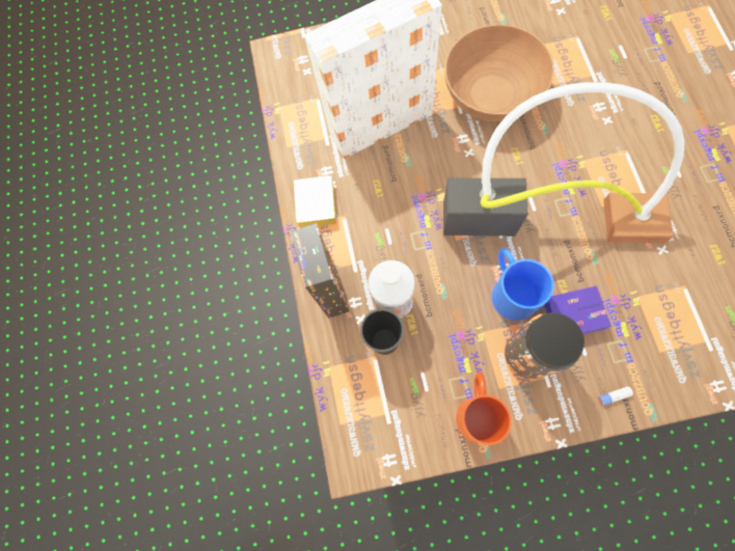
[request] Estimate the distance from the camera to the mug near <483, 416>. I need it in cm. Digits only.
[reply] 77.5
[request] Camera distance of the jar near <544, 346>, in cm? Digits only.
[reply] 65.5
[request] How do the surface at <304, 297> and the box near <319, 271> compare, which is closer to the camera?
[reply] box near <319, 271>
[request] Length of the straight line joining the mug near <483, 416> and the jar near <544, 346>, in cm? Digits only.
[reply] 18.7
